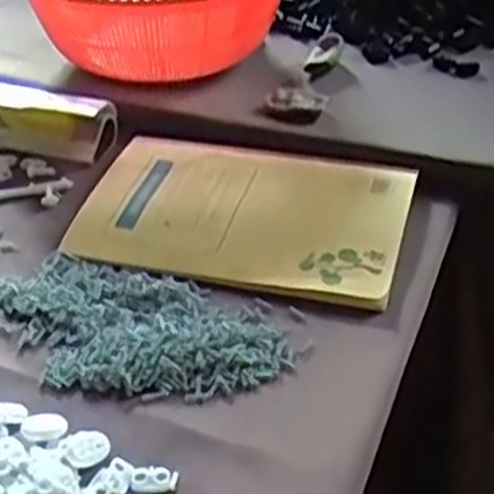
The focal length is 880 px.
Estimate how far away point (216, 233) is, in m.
0.566
